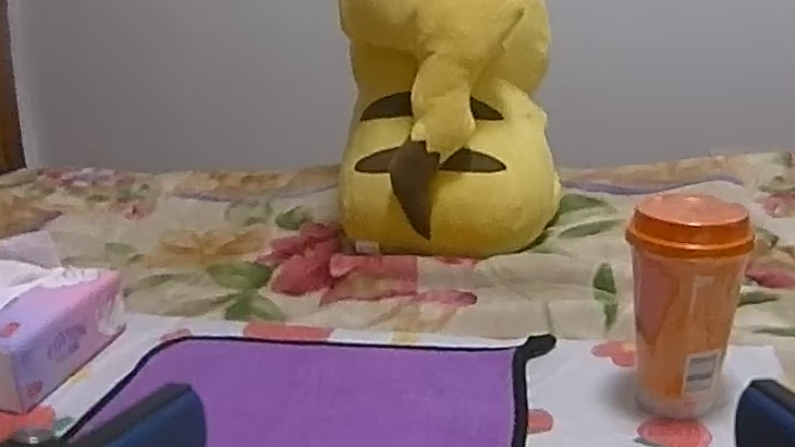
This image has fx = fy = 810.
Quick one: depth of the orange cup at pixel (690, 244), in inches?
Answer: 18.5
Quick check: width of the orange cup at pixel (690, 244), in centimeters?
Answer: 6.6
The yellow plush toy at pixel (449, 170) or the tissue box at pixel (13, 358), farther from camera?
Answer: yellow plush toy
